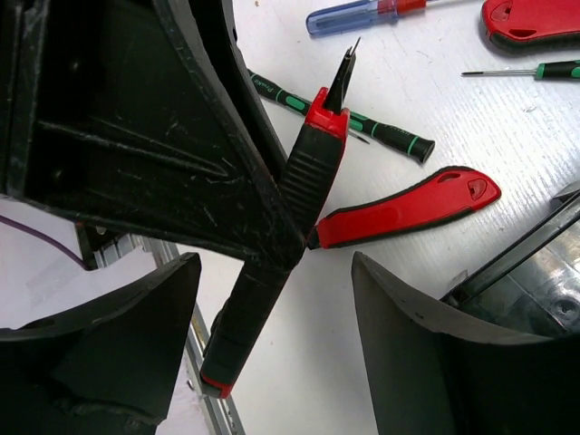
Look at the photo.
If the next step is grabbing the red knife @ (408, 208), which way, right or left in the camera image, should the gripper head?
right
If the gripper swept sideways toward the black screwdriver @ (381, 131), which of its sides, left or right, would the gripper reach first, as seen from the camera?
left
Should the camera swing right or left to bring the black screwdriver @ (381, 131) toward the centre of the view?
right
